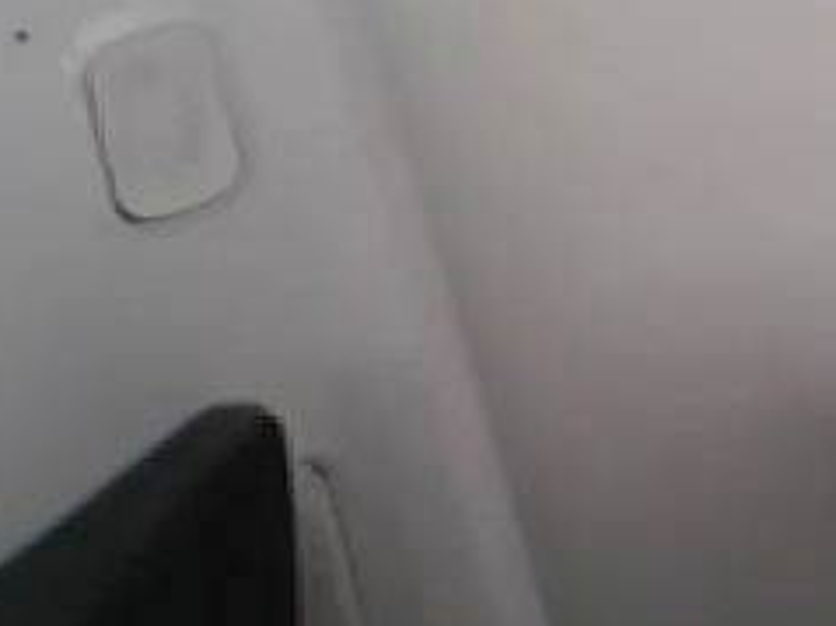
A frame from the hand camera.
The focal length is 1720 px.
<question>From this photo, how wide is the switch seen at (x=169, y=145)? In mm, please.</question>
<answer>11 millimeters</answer>
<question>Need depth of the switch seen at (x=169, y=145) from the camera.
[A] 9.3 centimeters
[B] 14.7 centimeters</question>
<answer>B</answer>
